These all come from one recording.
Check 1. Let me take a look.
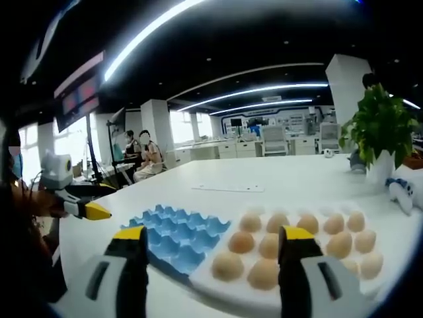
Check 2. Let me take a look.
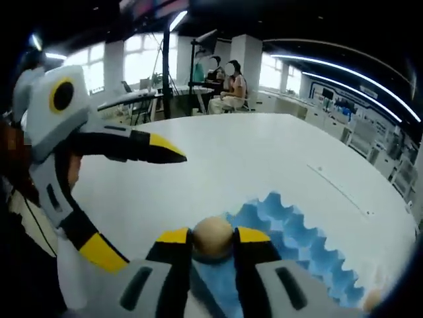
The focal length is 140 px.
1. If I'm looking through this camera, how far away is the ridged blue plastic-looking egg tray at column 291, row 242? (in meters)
0.13m.
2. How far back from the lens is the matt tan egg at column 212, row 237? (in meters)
0.10m.
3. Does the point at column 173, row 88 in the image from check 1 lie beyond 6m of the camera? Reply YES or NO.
NO.
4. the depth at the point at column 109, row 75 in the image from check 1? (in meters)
1.80m.
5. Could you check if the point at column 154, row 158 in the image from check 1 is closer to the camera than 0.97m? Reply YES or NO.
NO.
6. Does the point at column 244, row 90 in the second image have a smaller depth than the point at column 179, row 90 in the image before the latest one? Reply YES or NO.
YES.
